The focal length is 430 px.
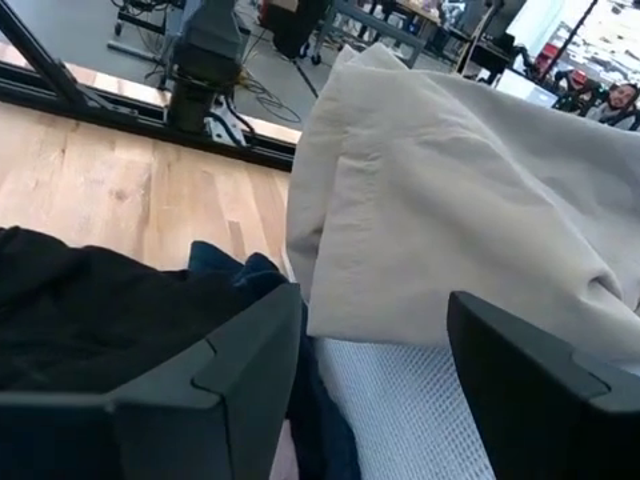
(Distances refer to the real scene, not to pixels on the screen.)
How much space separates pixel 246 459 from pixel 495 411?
4.6cm

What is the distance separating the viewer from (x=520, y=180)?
0.21 metres

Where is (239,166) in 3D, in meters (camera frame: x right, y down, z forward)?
(-0.115, -0.106, 0.625)

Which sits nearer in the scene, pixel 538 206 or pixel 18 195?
pixel 538 206

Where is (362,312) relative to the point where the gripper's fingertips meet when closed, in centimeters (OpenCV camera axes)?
(0.7, 1.8, 10.6)

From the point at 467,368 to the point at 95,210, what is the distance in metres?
0.43

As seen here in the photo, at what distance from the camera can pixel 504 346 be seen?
7.4 centimetres

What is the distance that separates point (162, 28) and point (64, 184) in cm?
272.9

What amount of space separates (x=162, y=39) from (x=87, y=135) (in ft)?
8.83

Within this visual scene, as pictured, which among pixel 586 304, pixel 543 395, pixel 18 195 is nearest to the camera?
pixel 543 395

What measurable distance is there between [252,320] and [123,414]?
47 millimetres

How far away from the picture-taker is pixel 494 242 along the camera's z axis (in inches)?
7.93

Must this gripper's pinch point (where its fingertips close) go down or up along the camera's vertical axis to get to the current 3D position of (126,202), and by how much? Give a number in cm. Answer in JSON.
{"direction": "up", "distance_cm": 5.8}

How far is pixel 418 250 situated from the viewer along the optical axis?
215 mm

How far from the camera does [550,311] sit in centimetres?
19.2

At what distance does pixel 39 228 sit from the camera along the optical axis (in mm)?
384

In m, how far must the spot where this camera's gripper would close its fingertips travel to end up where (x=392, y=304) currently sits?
0.11

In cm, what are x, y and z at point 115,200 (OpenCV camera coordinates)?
(-21.2, -4.1, 45.4)

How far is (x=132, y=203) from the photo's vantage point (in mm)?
462

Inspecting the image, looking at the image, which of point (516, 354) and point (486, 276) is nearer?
point (516, 354)

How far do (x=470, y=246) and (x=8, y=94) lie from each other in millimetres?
559

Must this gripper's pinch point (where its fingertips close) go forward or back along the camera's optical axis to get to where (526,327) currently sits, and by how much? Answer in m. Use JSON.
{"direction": "back", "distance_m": 0.031}

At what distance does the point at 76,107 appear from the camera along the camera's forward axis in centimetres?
54.0

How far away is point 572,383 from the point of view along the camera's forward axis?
0.06 meters

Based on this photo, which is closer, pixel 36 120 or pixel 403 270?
pixel 403 270

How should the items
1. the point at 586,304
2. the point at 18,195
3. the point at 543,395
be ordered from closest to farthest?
the point at 543,395, the point at 586,304, the point at 18,195

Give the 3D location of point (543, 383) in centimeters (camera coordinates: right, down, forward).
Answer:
(3.3, 2.1, 6.3)
